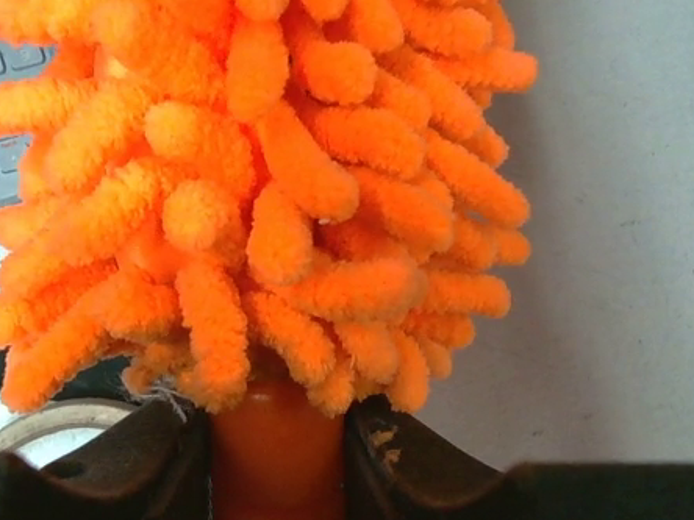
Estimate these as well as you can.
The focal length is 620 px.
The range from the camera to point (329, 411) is 100 millimetres.
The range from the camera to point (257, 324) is 92 millimetres.
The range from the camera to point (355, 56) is 90 millimetres.
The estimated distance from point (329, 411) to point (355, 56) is 55 millimetres.
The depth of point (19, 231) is 96 millimetres.
